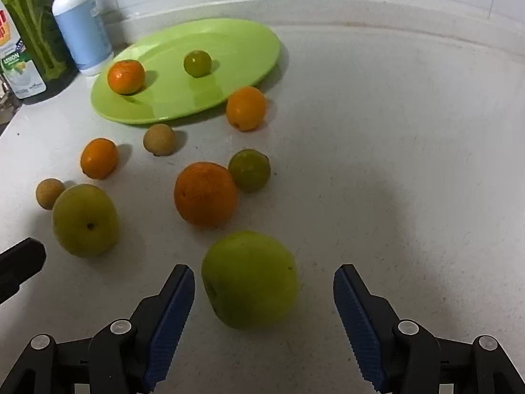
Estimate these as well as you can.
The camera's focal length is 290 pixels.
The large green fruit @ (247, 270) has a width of 44mm.
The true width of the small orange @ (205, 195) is 39mm.
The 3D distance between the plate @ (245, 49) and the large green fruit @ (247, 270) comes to 270mm.
